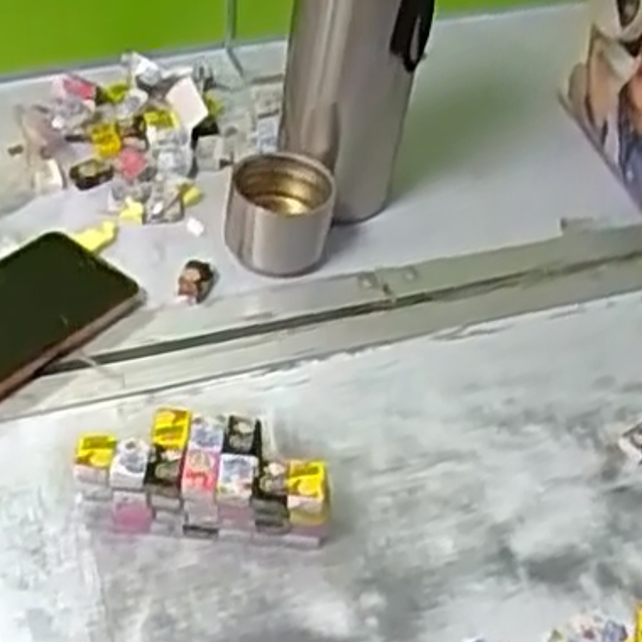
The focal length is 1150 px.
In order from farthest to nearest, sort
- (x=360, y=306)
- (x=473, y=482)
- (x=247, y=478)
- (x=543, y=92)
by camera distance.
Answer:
(x=543, y=92) → (x=360, y=306) → (x=473, y=482) → (x=247, y=478)

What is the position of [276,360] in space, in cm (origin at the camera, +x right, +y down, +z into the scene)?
(-2.6, 2.3, 65.0)

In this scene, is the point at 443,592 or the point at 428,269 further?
the point at 428,269

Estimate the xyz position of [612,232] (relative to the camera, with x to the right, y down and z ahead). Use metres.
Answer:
(0.186, -0.056, 0.758)

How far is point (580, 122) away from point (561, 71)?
47mm

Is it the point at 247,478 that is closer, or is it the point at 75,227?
the point at 247,478

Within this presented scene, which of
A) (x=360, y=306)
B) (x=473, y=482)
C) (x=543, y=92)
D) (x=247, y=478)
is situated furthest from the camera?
(x=543, y=92)

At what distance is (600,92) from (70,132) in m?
0.341

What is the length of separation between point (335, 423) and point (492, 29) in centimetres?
39.6

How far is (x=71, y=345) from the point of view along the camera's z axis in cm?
62.9

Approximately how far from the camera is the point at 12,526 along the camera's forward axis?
54.9 cm

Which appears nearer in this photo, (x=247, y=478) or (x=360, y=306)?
(x=247, y=478)

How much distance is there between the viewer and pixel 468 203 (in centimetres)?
77.8

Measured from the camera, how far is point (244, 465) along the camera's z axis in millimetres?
544

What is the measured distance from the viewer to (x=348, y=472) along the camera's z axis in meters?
0.596

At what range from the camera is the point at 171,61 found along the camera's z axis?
815mm

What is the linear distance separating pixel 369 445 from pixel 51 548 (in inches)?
6.90

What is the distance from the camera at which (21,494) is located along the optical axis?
0.563 m

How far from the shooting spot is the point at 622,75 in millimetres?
728

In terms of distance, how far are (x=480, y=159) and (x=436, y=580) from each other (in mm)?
346

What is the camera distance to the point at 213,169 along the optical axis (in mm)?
752

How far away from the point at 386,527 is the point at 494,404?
0.353 feet

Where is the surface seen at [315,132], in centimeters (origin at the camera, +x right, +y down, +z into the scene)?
(-0.4, -11.4, 70.9)
